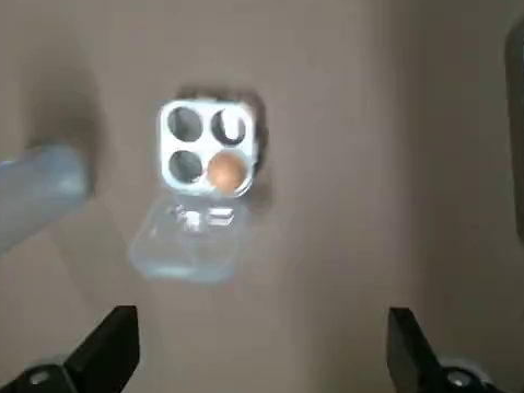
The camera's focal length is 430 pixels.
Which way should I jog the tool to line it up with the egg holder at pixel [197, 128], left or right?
left
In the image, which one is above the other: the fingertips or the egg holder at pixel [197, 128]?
the egg holder at pixel [197, 128]
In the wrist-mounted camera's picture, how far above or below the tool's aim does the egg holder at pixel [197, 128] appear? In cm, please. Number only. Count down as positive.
-6.2
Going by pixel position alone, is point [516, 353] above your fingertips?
no
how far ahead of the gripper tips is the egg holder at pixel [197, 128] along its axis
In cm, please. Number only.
32.4
